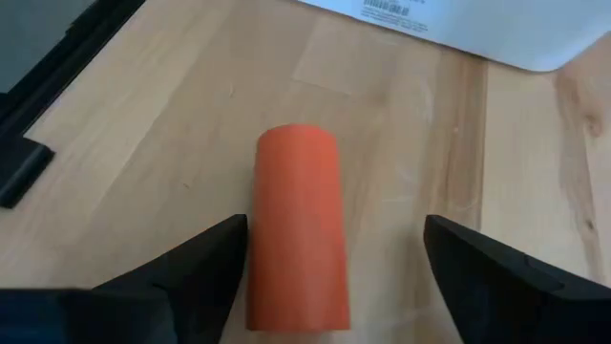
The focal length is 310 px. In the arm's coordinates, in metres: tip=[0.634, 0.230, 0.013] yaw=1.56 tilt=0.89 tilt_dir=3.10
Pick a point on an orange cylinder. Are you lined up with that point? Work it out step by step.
Orange cylinder: at (296, 225)
Going straight down, the gripper lands at: (337, 226)
Offset right in the image ≈ -0.014 m
Offset up in the image ≈ -0.009 m
Image right, in the arm's axes = (cos(yaw), sin(yaw)) = (cos(1.56), sin(1.56)) = (0.011, 1.000)
Image up, in the arm's axes = (-sin(yaw), cos(yaw)) = (-1.000, 0.011)
Move = offset right · image right + offset up · image up = -0.014 · (0.011, 1.000) + (-0.009) · (-1.000, 0.011) = (0.009, -0.014) m
New position = tip + move = (0.634, 0.230) + (0.009, -0.014) = (0.643, 0.216) m
Distance to move = √(0.009² + (-0.014)²) = 0.017 m
Lined up (within 0.02 m)? 0.017 < 0.02, so yes
